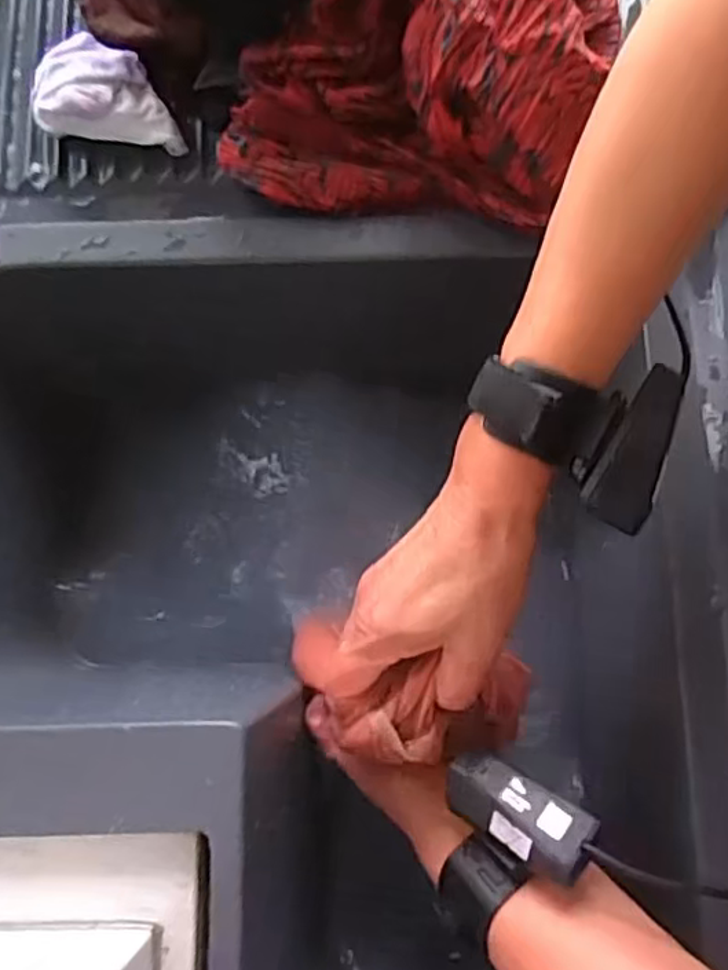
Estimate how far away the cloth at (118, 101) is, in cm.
46.7
